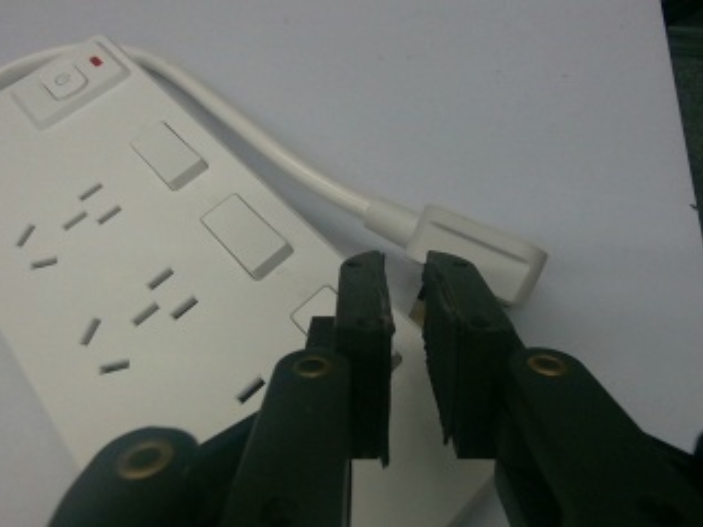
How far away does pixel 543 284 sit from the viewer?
6.22 inches

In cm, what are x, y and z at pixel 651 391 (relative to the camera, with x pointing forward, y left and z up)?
(14.0, -8.9, -3.8)

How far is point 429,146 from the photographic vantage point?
0.187 metres

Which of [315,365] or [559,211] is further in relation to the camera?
[559,211]

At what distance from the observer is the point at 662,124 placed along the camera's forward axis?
18.3 centimetres

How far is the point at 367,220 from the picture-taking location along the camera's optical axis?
149 millimetres

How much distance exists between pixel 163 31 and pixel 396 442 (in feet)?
0.737

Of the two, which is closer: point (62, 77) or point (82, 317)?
point (82, 317)

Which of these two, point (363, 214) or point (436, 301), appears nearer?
point (436, 301)

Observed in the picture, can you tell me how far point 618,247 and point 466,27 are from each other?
0.122 meters

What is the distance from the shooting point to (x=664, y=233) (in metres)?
0.163

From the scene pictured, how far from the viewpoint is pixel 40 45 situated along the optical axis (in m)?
0.235

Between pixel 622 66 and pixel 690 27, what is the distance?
1.284 metres

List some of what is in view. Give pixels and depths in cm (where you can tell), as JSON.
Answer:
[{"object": "thick white cord", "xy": [260, 143]}, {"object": "flat white plug", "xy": [477, 251]}, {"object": "small red light", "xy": [95, 60], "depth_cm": 18.6}]

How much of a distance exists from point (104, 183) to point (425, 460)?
0.134 meters

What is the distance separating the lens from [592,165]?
177 mm

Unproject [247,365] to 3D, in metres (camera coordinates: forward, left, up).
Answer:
(0.128, 0.028, -0.027)

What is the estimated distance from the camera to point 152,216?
0.499 feet
